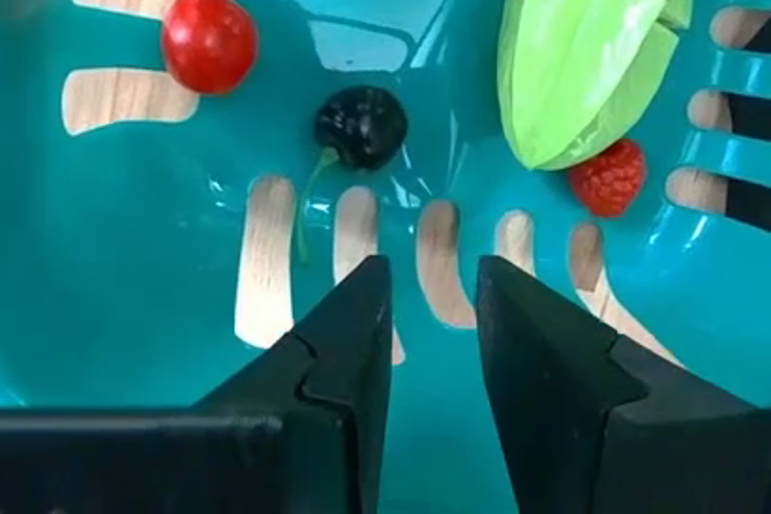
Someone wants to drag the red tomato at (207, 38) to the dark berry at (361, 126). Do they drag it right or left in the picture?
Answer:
Right
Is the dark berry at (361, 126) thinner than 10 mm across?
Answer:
No
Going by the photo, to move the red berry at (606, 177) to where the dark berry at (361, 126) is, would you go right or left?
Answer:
Left
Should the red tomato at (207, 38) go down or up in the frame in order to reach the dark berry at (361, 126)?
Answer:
Down
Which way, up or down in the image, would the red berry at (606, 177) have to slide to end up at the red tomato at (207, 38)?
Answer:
Up
